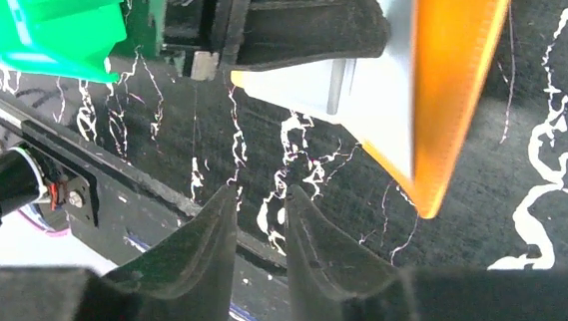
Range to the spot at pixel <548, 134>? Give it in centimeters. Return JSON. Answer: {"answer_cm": 19.3}
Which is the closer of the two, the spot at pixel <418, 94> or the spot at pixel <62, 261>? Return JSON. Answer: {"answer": "spot at pixel <418, 94>"}
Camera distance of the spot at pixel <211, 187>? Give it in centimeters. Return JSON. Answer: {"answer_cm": 33.4}
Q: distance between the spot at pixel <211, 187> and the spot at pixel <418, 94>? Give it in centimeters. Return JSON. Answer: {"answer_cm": 20.1}
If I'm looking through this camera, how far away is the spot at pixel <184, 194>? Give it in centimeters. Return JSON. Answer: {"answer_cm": 35.8}
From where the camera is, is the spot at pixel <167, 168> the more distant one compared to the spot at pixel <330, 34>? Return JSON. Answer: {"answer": true}
